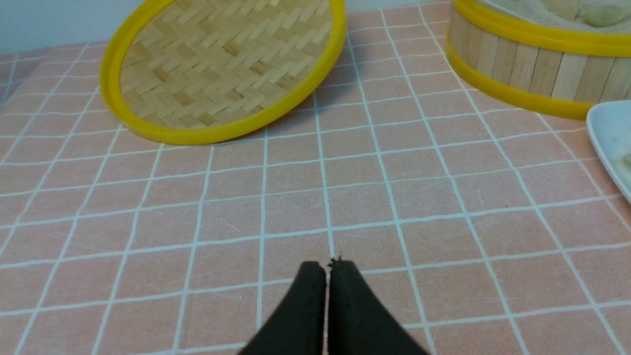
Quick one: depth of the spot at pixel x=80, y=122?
The camera is 418mm from the spot at pixel x=80, y=122.
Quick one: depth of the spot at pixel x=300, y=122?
The camera is 403mm from the spot at pixel x=300, y=122.
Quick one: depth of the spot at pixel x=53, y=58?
The camera is 518mm from the spot at pixel x=53, y=58.
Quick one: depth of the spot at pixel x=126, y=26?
The camera is 404mm from the spot at pixel x=126, y=26.
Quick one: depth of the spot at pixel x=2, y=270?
The camera is 288mm from the spot at pixel x=2, y=270.
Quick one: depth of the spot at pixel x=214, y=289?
The camera is 273mm from the spot at pixel x=214, y=289.
